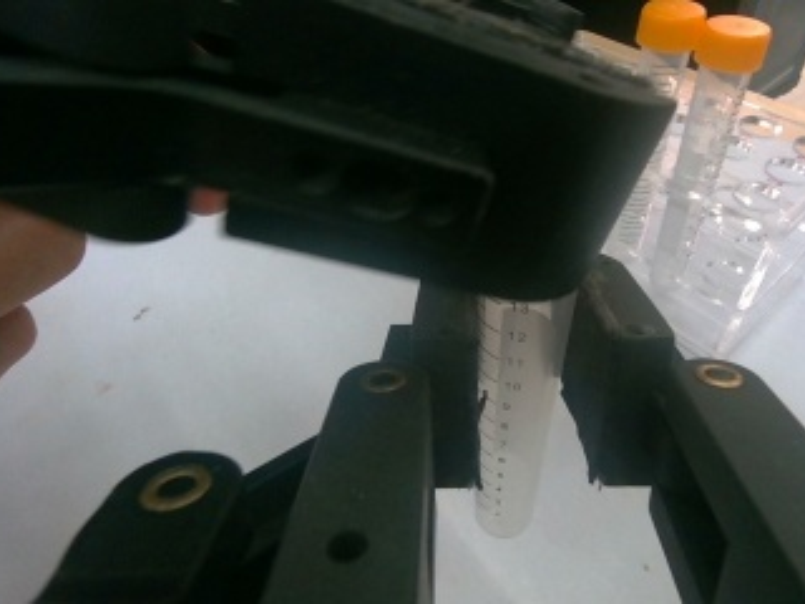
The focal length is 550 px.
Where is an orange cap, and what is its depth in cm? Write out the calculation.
Position in the image: (733, 41)
Edges: (703, 34), (766, 54)
Apparent size = √((766 − 703)² + (54 − 34)²) = 66 px
True size ≈ 2.0 cm
Distance = focal length × true size / apparent size = 550 × 2.0 / 66 = 16.7 cm
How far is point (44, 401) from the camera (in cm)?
21.6
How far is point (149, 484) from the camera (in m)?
0.066
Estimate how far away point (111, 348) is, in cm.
23.5
